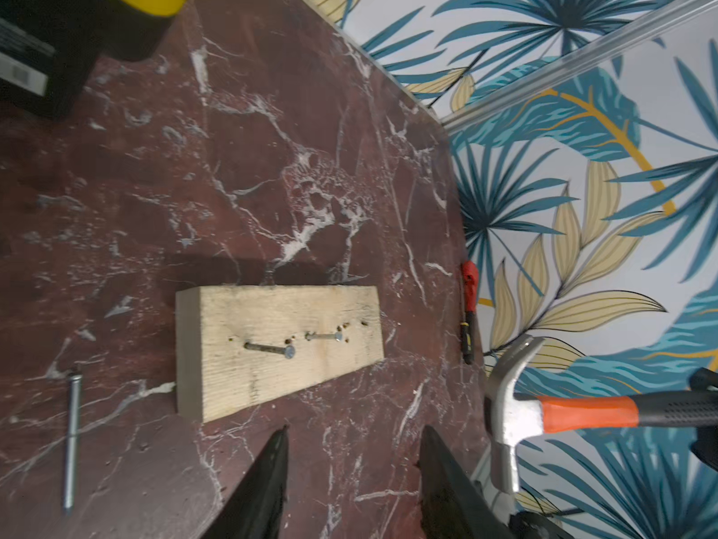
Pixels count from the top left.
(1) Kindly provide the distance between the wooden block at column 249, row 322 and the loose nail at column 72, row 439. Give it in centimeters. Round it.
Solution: The distance is about 11 cm.
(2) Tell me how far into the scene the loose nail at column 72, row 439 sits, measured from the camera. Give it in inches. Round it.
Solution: 6 in from the camera.
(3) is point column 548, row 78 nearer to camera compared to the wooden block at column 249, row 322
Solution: no
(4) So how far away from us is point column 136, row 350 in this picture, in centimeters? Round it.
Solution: Maybe 19 cm.
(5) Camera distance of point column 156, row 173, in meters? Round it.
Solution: It's roughly 0.22 m from the lens.
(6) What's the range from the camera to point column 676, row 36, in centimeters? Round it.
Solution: Close to 56 cm.
